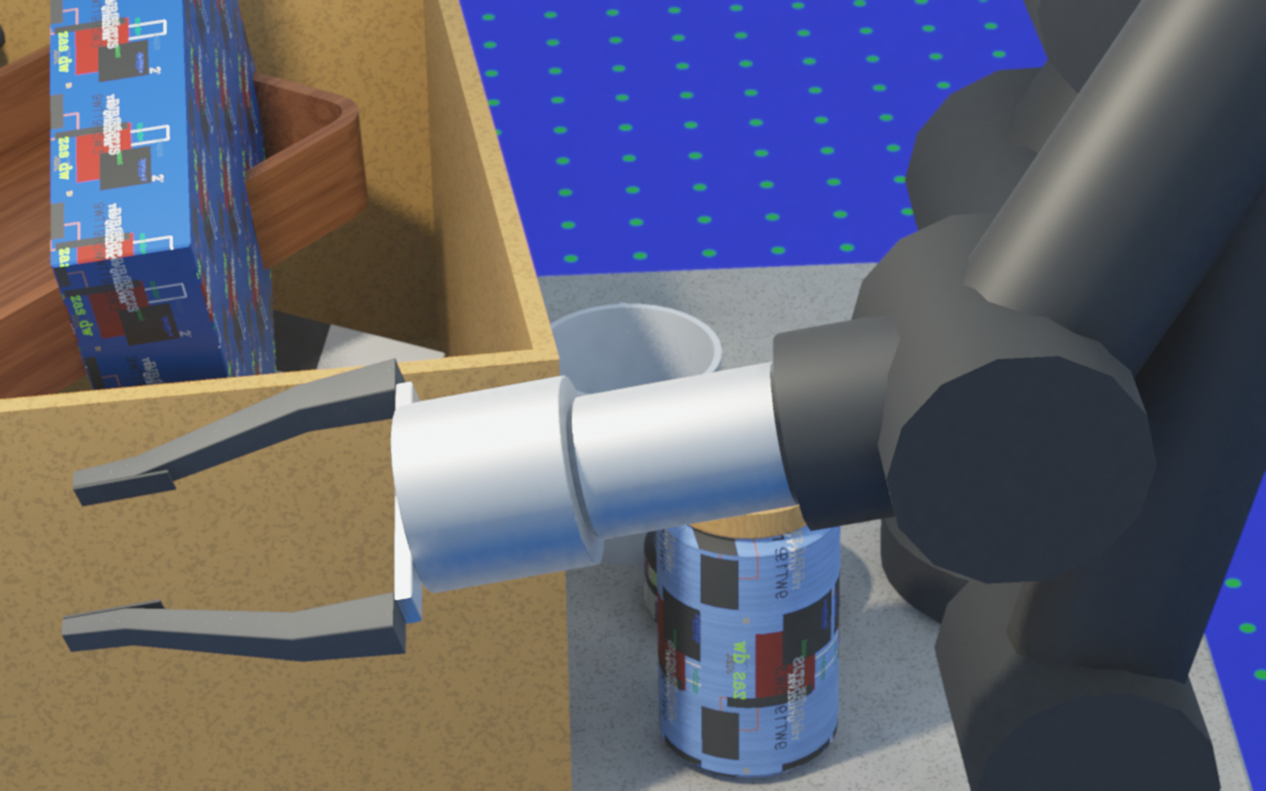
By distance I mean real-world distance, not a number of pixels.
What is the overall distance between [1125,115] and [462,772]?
0.466 m

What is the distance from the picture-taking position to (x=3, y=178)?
1818 mm

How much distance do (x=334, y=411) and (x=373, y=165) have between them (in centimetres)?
52.0

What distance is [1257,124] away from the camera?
4.290ft

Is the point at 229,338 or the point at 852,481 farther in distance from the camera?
the point at 229,338

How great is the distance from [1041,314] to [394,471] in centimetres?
22.3

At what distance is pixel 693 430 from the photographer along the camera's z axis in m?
1.358

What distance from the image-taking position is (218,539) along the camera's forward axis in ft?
5.137

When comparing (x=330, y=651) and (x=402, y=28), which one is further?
(x=402, y=28)

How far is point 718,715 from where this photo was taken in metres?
1.665

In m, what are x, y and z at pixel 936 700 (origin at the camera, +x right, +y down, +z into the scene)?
(0.129, 0.130, 1.731)

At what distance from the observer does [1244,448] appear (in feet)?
4.581

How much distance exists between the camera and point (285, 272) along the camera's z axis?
195.8cm

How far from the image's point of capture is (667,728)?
1.692m

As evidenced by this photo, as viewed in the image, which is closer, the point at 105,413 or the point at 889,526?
the point at 105,413

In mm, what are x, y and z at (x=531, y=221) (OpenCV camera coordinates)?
(-87, -149, 3500)

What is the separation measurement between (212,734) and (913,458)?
0.406m
